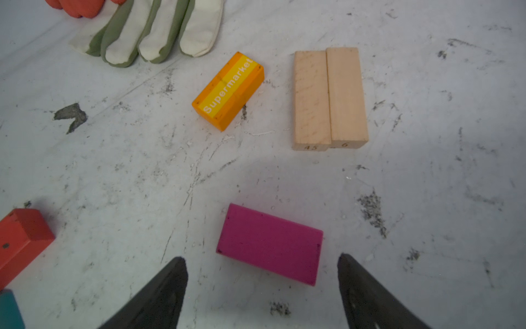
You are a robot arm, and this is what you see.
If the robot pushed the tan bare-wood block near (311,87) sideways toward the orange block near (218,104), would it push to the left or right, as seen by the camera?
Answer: left
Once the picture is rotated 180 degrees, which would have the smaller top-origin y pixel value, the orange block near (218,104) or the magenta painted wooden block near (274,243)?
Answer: the magenta painted wooden block
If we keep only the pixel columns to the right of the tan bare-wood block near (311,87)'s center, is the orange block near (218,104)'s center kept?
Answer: no
